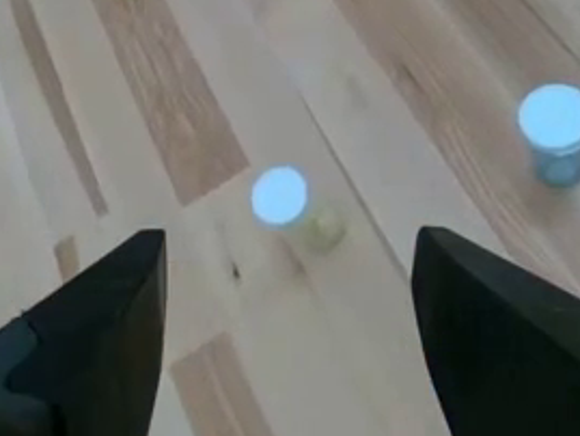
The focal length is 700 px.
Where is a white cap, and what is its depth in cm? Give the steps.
Pixel: (283, 188)
Opposite edges: (279, 167), (279, 225)
Apparent size = 225 - 167 = 58 px
True size ≈ 2.6 cm
Depth = focal length · true size / apparent size = 700 · 2.6 / 58 = 31.4 cm
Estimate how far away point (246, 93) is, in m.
0.409
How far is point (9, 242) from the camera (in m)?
0.449
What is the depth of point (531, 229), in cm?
31.8
